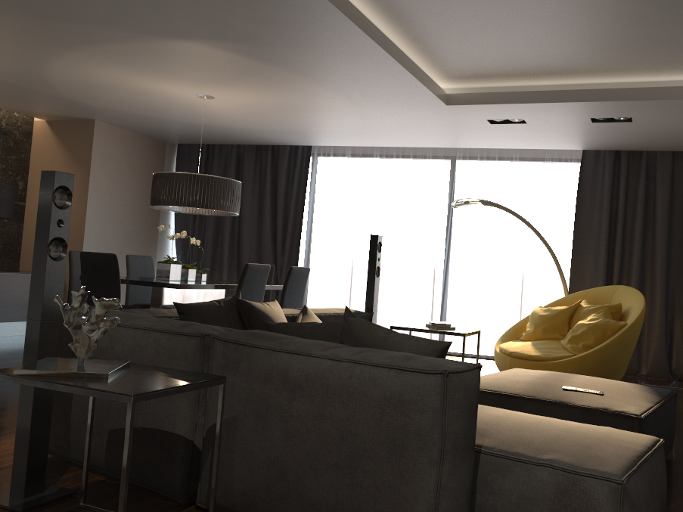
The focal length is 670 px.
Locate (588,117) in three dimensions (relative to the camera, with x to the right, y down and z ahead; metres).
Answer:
(2.23, -1.26, 5.83)

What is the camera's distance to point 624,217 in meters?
7.18

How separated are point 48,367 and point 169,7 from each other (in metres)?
2.69

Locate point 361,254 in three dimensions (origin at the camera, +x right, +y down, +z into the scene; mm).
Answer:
(270, -21, 8668)

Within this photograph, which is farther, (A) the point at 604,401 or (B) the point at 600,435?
(A) the point at 604,401

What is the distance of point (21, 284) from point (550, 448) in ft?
22.3

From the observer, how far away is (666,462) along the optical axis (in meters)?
3.67

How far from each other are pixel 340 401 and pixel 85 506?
1.13 m

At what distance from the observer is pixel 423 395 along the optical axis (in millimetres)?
2078

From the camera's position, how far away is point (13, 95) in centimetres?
711

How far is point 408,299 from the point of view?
8385 mm

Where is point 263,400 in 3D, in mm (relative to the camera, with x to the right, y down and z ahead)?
(-275, 514, 2423)

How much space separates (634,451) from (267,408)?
4.30 ft

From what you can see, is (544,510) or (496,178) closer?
(544,510)

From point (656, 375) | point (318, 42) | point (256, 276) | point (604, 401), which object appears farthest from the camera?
point (656, 375)

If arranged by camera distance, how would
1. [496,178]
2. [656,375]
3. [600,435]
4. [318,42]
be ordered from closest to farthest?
[600,435], [318,42], [656,375], [496,178]

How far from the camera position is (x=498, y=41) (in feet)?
15.4

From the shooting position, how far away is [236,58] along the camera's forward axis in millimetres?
5098

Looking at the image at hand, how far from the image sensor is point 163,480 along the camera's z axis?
2.73 metres

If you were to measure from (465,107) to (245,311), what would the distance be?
3116mm

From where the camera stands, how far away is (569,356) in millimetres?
5248

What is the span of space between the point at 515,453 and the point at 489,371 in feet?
15.9

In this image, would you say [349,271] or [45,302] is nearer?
[45,302]
